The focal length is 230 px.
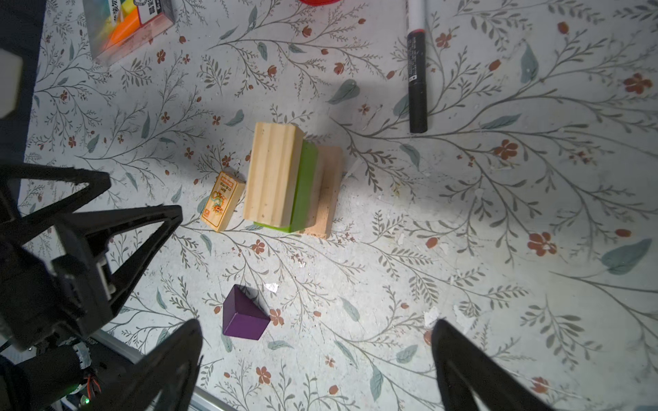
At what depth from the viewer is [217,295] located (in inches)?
10.88

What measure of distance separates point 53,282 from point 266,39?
27.2 centimetres

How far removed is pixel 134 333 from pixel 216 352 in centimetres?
13.7

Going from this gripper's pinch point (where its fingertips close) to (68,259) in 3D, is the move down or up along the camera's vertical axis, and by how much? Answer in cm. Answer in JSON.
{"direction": "up", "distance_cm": 2.0}

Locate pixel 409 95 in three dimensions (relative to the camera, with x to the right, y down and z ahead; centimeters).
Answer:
(8.3, -8.9, 20.8)

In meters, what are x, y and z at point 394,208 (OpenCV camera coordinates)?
(0.073, 0.007, 0.218)

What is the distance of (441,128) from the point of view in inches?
8.15

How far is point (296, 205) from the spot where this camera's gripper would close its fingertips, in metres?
0.078

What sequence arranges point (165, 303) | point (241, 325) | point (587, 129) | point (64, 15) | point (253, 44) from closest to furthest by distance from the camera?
point (587, 129) < point (241, 325) < point (253, 44) < point (165, 303) < point (64, 15)

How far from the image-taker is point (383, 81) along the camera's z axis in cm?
22.3

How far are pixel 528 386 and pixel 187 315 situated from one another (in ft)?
1.144

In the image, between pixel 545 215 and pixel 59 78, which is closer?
pixel 545 215

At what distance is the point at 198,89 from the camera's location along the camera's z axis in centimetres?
29.1

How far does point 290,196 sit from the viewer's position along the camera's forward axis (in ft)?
0.476

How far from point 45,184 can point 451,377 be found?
0.594 metres

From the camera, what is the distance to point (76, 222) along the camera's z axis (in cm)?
12.4

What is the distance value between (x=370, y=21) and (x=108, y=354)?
52.0cm

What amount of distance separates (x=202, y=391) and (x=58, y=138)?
1.426 ft

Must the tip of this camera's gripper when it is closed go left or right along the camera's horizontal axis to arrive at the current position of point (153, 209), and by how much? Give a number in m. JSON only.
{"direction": "left", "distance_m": 0.117}

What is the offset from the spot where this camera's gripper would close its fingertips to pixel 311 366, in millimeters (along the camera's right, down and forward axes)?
(-5, 111, 145)

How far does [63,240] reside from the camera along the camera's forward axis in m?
0.124

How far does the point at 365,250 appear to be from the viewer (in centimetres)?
22.5

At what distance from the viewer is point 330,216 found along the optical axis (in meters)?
0.216

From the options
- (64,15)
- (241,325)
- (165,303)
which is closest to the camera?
(241,325)

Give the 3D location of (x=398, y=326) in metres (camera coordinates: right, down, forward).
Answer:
(0.075, 0.110, 0.215)

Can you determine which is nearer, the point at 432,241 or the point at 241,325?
the point at 432,241
